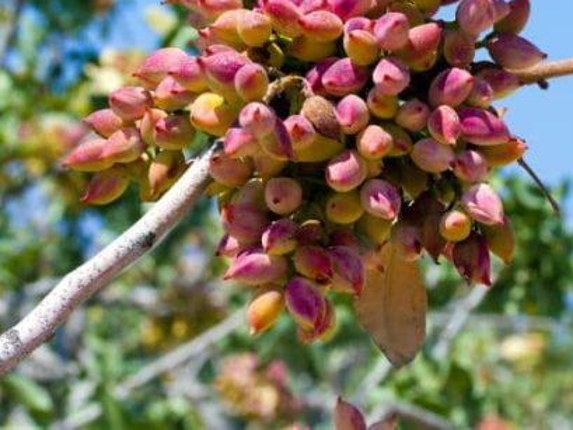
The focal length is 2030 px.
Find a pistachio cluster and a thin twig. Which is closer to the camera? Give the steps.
Pistachio cluster: at (331, 73), depth ~ 73.8 cm
Thin twig: at (540, 185), depth ~ 81.4 cm
Comparison: 73.8 < 81.4
Closer: pistachio cluster
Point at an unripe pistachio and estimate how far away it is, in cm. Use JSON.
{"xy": [257, 268], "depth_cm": 73.2}
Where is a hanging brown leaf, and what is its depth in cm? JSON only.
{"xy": [394, 307], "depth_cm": 79.4}
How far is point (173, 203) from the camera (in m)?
0.707
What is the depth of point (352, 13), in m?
0.744
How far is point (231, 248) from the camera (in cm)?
75.6
